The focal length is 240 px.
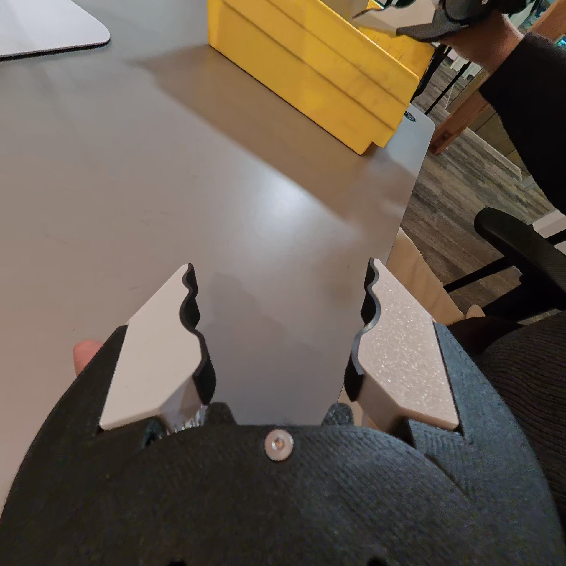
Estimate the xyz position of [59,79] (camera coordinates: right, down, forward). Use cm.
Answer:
(-19.8, -18.0, 21.0)

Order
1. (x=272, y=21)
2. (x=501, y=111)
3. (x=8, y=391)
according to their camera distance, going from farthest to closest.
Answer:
1. (x=501, y=111)
2. (x=272, y=21)
3. (x=8, y=391)

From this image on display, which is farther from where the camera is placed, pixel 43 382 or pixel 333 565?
pixel 43 382

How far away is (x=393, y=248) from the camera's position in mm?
366

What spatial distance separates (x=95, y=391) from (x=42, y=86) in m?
0.28

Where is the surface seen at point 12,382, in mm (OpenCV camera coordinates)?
(-133, 49, 116)

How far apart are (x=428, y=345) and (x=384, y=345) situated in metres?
0.01

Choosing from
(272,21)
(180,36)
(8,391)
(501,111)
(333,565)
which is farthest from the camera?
(501,111)

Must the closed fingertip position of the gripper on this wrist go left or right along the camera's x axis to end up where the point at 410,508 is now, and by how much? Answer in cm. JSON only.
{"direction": "right", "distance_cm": 2.2}

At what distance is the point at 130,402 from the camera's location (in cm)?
6.2

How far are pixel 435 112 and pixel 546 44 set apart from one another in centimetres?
368.7

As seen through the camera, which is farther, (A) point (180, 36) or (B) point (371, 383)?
(A) point (180, 36)

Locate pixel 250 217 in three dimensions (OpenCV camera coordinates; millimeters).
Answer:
(-30, -61, 220)

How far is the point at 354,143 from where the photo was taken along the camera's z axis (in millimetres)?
342

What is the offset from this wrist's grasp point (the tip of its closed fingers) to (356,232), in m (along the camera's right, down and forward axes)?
(0.083, -0.043, 0.115)

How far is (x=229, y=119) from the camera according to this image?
0.904 feet

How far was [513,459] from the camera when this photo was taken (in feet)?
0.17

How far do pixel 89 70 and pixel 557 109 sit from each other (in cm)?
54.0

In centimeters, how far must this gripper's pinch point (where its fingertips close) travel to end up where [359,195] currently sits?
20.3

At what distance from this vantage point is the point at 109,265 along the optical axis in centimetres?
15.7

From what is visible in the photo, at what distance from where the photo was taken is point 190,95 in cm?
26.8

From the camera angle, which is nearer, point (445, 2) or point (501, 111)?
point (445, 2)

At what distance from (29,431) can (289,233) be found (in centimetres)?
20.9

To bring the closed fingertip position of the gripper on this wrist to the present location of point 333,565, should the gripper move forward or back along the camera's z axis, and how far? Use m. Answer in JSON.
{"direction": "back", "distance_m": 0.116}

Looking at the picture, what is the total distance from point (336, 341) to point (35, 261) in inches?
8.20

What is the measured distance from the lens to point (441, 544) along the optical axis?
38mm

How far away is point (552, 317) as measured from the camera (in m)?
0.26
